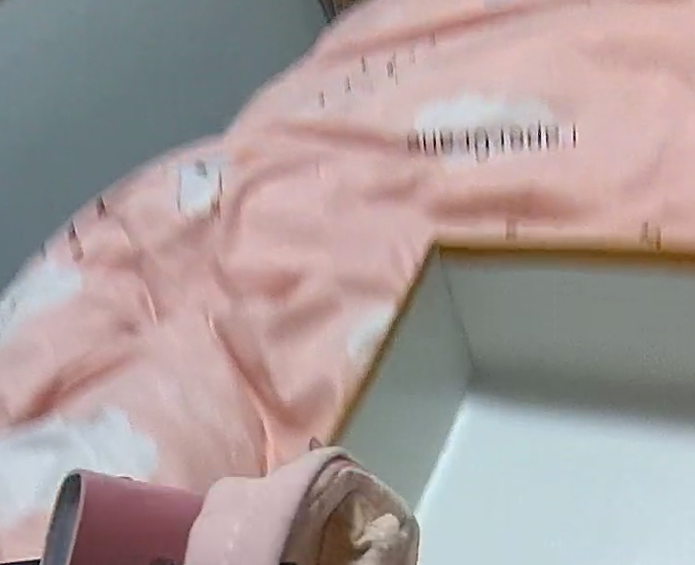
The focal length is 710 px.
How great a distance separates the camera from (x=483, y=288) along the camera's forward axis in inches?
16.46

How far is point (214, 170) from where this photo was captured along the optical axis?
660 millimetres

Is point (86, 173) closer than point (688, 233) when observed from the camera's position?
No

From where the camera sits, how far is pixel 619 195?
52.5 centimetres

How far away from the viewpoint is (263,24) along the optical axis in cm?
196.2

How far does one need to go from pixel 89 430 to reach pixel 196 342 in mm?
113

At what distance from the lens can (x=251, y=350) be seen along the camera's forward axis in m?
0.512

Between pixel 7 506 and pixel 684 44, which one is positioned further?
pixel 684 44

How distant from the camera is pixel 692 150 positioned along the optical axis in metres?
0.557

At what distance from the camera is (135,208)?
2.118ft

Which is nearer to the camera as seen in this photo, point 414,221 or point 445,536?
point 445,536

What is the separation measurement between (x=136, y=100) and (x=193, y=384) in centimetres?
133.4

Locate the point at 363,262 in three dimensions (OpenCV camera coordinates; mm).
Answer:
(12, -15, 547)

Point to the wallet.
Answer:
[125, 522]

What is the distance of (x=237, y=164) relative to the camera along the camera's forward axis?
66.2cm

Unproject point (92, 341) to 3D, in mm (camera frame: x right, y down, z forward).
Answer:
(-197, 43, 530)

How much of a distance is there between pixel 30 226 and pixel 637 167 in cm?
129.0

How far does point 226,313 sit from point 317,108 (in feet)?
1.119
